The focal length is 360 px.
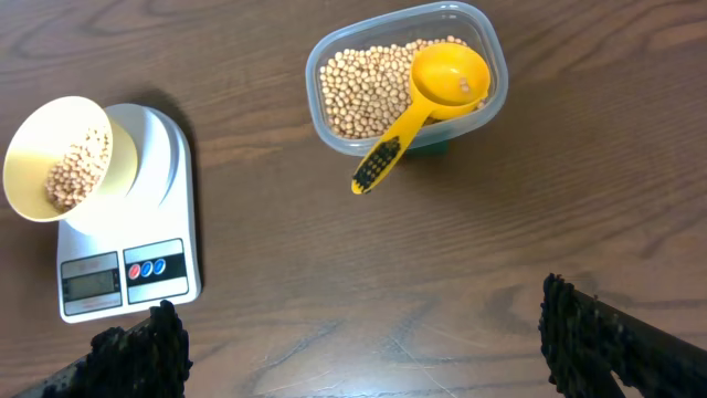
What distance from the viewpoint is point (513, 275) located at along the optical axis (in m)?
0.309

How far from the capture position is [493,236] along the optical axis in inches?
12.58

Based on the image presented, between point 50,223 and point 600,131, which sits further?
point 50,223

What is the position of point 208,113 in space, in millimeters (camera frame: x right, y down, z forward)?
(-161, -95, 405)

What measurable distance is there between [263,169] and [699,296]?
1.292ft

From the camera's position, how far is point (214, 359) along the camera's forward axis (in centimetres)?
33.8

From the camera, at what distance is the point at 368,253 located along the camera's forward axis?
33.6cm

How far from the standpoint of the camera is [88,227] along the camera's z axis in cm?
35.7

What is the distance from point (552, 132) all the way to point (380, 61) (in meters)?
0.173

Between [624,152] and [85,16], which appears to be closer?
[624,152]

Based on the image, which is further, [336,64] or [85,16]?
[85,16]

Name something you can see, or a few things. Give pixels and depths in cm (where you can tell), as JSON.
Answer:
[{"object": "bowl", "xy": [61, 155], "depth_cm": 36.5}, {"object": "tub", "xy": [403, 76]}]

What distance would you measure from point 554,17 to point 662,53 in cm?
10.2

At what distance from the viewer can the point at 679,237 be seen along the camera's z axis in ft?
0.961

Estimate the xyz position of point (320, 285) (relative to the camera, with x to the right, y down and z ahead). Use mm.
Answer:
(-27, 83, 337)

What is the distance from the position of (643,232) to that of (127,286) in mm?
475

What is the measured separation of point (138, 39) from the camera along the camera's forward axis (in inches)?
17.80

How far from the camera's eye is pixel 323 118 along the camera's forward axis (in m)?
0.295
